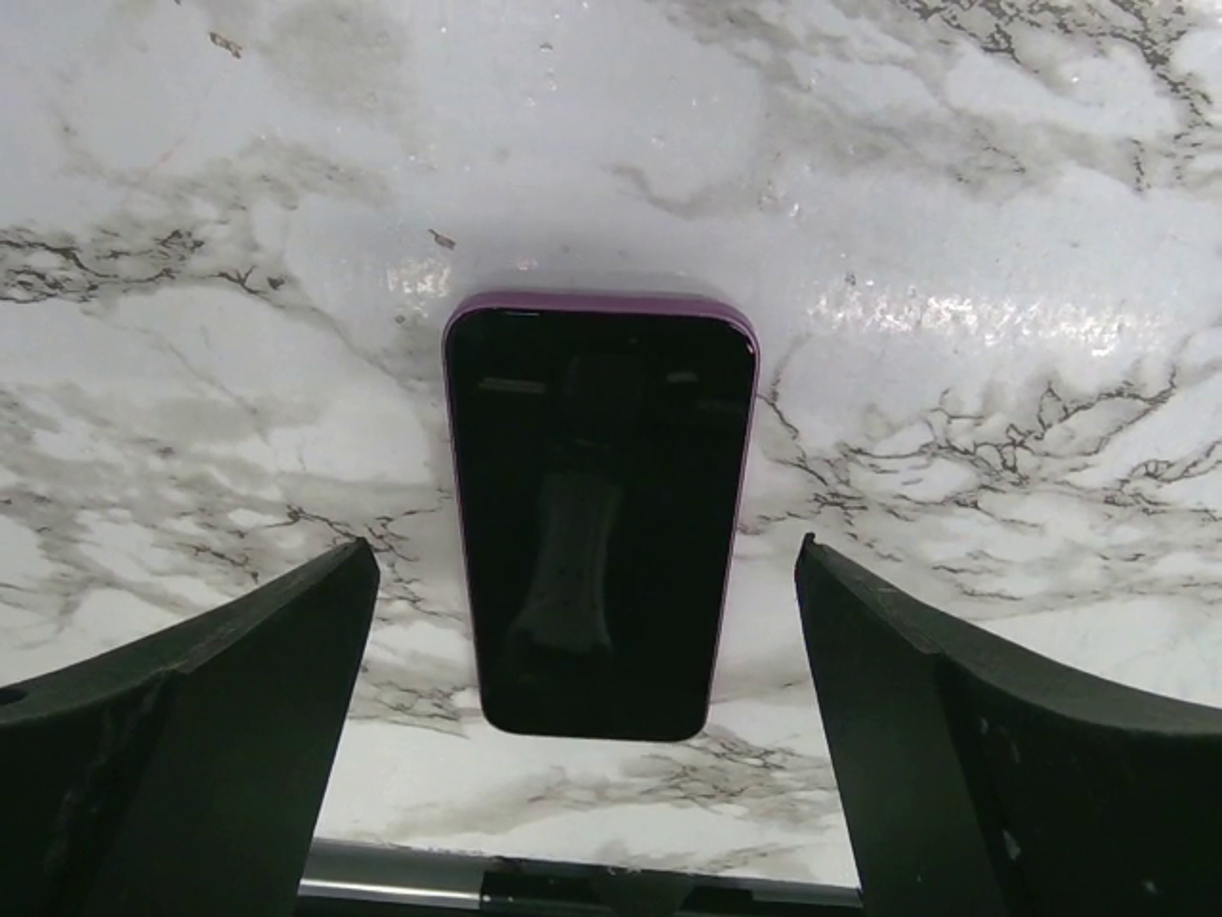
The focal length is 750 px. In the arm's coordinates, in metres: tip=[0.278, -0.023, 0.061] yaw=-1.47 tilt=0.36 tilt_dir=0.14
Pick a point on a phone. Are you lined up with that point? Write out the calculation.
Phone: at (600, 409)
Going straight down, the gripper lands at: (592, 464)
Gap right in the picture ≈ 0.002 m
Gap up in the picture ≈ 0.015 m
Picture right, in the arm's axes = (cos(yaw), sin(yaw)) = (cos(-1.47), sin(-1.47)) = (0.101, -0.995)
Picture up, in the arm's axes = (-sin(yaw), cos(yaw)) = (0.995, 0.101)
Move = gap right × picture right + gap up × picture up = 0.002 × (0.101, -0.995) + 0.015 × (0.995, 0.101) = (0.015, 0.000) m
Goal = tip + move = (0.278, -0.023) + (0.015, 0.000) = (0.293, -0.023) m
Distance to move = √(0.015² + 0.000²) = 0.015 m
Lined up (within 0.02 m)? 0.015 < 0.02, so yes
